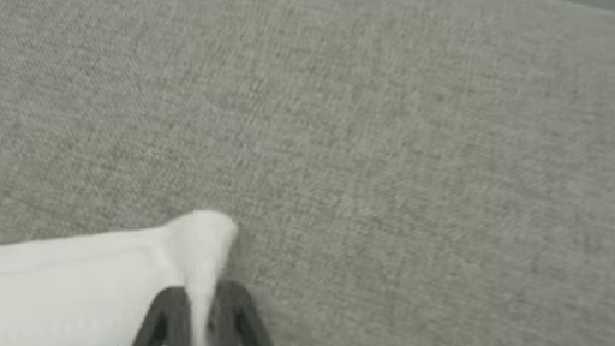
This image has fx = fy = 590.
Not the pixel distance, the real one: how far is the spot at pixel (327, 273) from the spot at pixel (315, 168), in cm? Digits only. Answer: 2.3
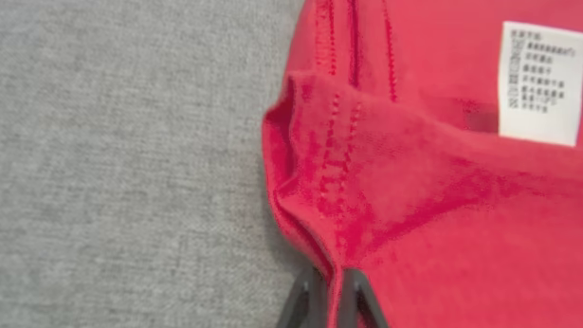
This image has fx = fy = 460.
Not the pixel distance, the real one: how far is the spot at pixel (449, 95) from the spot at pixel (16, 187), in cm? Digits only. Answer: 12.5
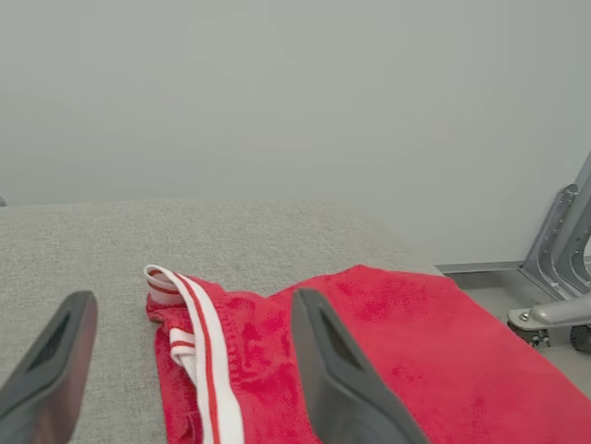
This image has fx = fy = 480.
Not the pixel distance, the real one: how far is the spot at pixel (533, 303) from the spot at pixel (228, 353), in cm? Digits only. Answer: 91.2
